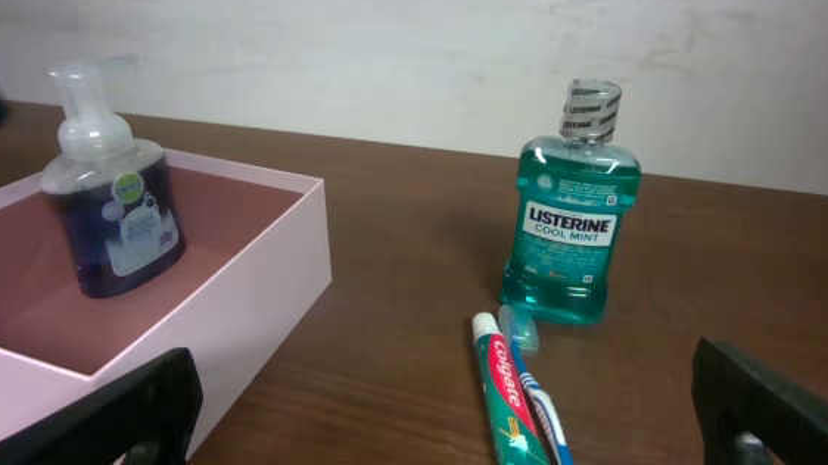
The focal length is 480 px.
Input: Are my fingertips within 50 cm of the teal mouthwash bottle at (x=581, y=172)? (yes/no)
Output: yes
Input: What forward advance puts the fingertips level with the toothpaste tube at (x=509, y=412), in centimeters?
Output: Approximately 12.1 cm.
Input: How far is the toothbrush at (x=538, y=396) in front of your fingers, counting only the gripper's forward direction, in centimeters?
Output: Around 13.5 cm forward.
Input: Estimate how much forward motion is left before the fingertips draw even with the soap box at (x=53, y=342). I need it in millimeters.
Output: I'd say 178 mm.
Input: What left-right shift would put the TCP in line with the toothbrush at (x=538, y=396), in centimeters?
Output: Around 6.4 cm to the right.
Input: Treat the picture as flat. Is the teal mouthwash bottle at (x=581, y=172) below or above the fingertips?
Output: The teal mouthwash bottle at (x=581, y=172) appears above the fingertips in the picture.
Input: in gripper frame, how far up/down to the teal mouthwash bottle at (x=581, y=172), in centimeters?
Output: Shift 3.8 cm down.
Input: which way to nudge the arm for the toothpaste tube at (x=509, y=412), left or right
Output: I'm going with right.
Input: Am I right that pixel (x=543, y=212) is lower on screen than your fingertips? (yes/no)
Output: No.
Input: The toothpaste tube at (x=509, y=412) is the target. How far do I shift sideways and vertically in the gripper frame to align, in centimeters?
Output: It's 4.5 cm to the right and 14.9 cm down in the gripper's frame.
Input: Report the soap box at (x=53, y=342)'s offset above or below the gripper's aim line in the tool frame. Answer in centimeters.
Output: The TCP, moving up or down in the gripper's frame to center on the soap box at (x=53, y=342), needs to go 15.1 cm down.
